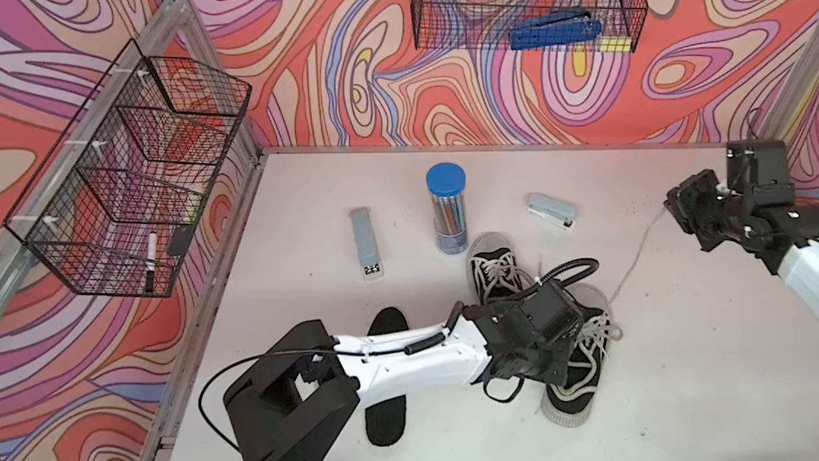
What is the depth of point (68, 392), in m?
0.723
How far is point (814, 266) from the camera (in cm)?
52.4
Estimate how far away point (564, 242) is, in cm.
106.6
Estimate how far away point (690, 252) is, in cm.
75.0
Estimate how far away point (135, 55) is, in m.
0.823
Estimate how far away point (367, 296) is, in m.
0.984
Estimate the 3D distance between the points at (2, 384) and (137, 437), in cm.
28.6
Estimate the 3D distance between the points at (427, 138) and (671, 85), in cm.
55.4
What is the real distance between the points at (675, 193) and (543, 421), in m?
0.415
